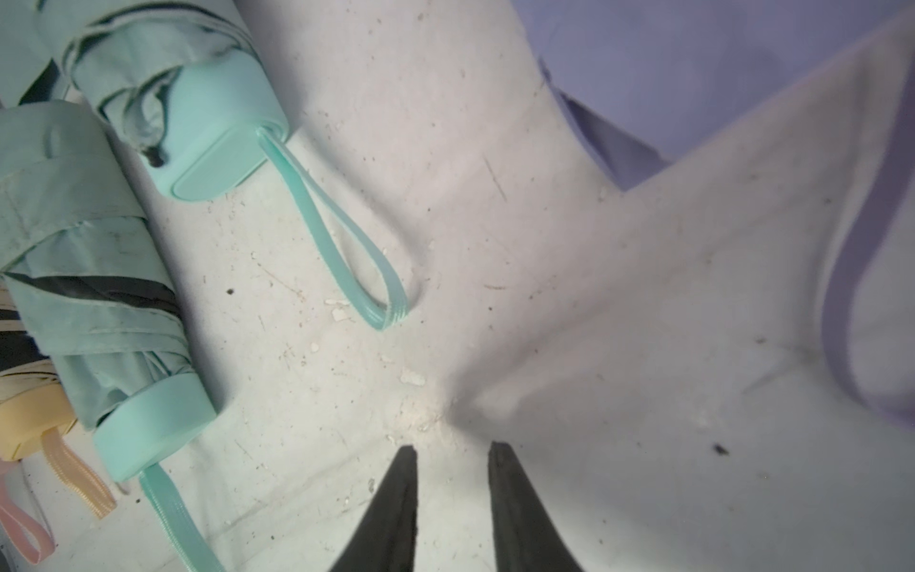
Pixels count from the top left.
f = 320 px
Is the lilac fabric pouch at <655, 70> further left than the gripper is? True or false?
false
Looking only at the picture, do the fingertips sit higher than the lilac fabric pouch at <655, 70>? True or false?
false
